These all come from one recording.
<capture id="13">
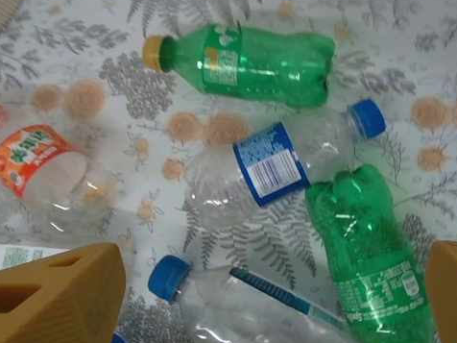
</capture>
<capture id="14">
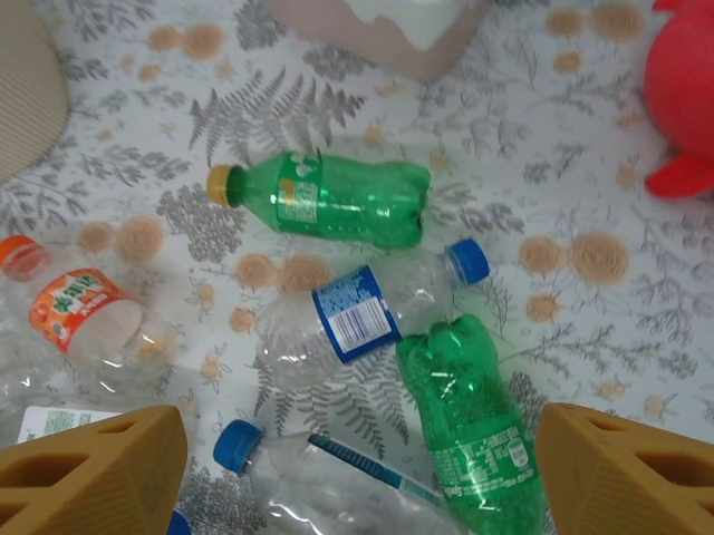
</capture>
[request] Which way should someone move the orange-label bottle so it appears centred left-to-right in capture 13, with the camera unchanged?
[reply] right
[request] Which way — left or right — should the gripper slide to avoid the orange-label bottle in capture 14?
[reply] right
